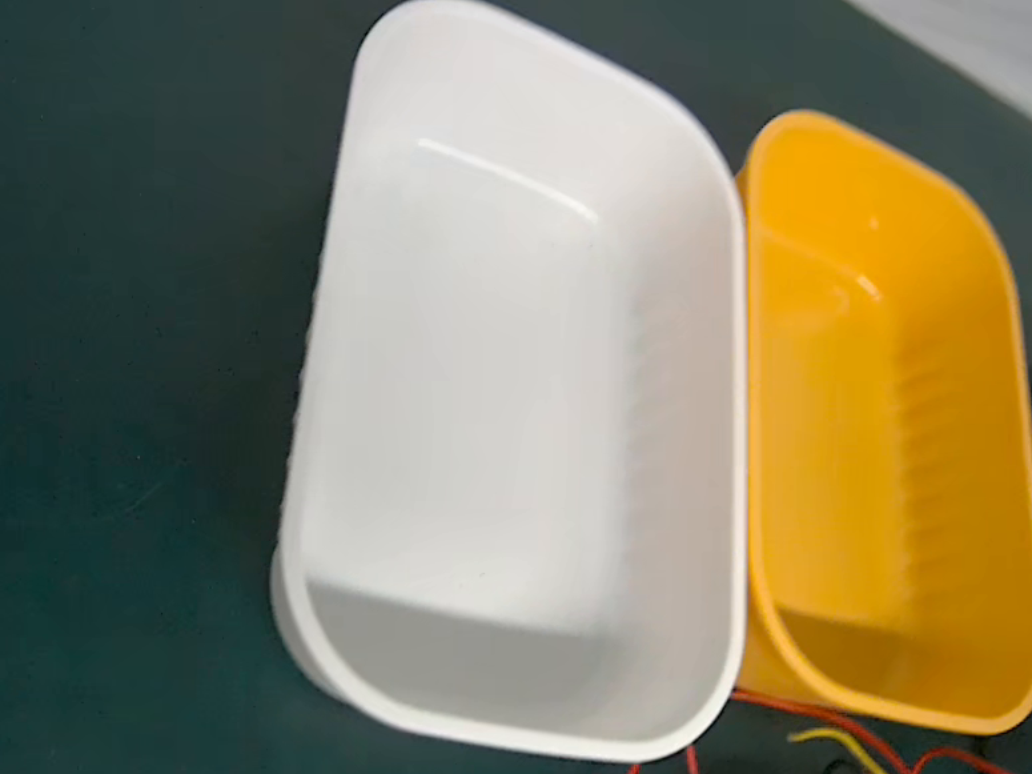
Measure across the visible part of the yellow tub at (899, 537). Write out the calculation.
Actual size ≈ 24.6 cm
Edge pixels: (895, 719), (898, 152)
Apparent size = √((898 − 895)² + (719 − 152)²) = 567 px
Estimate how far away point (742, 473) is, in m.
0.33
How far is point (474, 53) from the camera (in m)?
0.34
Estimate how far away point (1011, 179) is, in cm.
58.0
